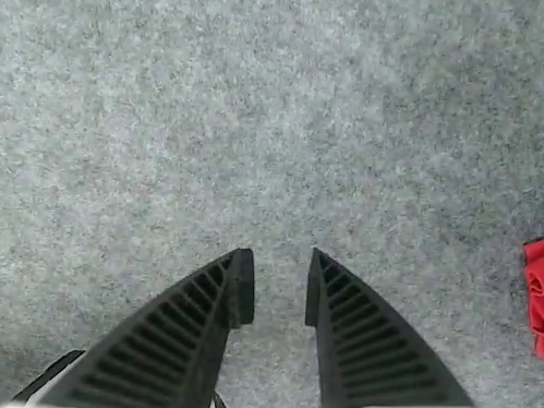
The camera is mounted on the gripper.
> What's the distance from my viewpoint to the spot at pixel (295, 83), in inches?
8.5
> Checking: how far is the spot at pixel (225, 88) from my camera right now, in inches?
8.5
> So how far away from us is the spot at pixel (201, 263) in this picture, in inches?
9.7
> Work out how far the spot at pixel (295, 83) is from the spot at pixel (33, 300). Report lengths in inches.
6.7
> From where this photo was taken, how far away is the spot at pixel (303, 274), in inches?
9.8
